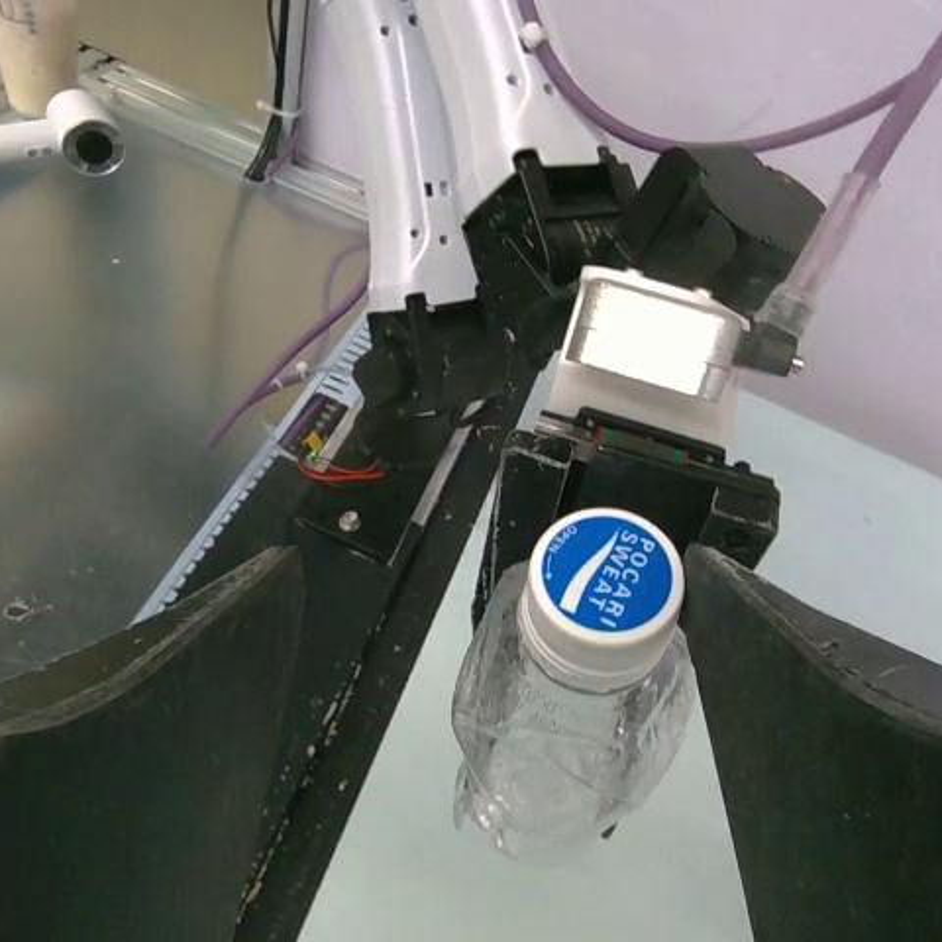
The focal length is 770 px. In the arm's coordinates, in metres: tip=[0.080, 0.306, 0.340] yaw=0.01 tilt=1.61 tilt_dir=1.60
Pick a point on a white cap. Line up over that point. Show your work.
White cap: at (601, 599)
Going straight down, the gripper lands at: (297, 921)
Offset right in the picture ≈ 0.019 m
Offset up in the picture ≈ -0.010 m (measured parallel to the ground, though from here the point appears above the landing spot)
Picture right, in the arm's axes = (cos(yaw), sin(yaw)) = (cos(0.01), sin(0.01)) = (1.000, 0.010)
Picture up, in the arm's axes = (-sin(yaw), cos(yaw)) = (-0.010, 1.000)
Move = offset right · picture right + offset up · picture up = 0.019 · (1.000, 0.010) + (-0.010) · (-0.010, 1.000) = (0.019, -0.010) m
New position = tip + move = (0.080, 0.306) + (0.019, -0.010) = (0.099, 0.296) m
Length of the move = √(0.019² + (-0.010)²) = 0.021 m
Lined up already (within 0.02 m)? 0.021 ≥ 0.02, so no
